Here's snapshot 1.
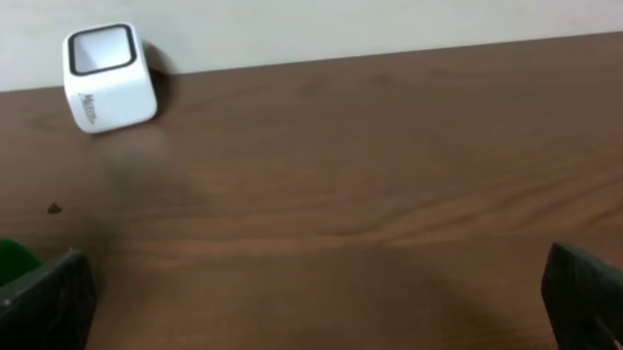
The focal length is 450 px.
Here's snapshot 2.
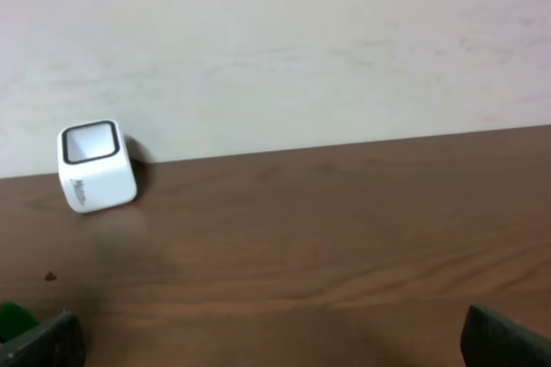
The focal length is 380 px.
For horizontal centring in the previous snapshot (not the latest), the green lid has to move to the right.
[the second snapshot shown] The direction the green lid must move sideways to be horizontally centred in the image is right.
